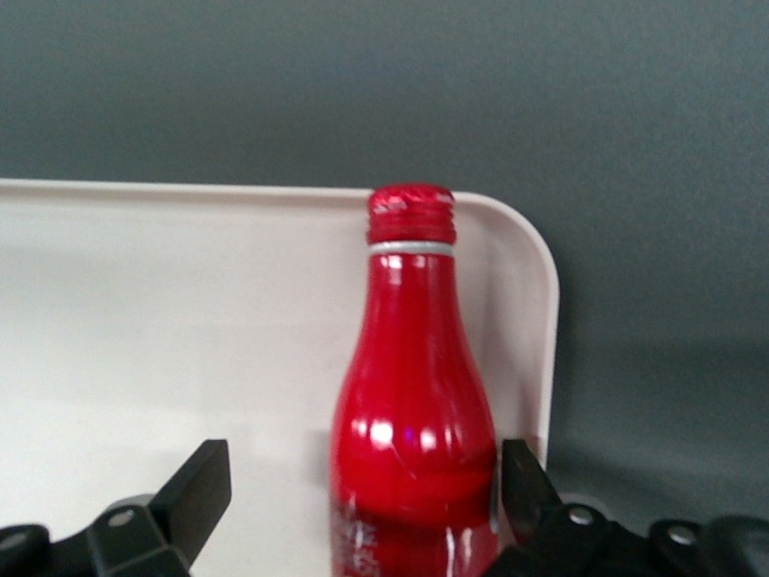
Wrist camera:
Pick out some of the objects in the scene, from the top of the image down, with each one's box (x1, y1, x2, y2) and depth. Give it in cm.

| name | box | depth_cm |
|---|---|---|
| white plastic tray | [0, 180, 558, 577] | 20.2 |
| red bottle | [329, 184, 497, 577] | 12.8 |

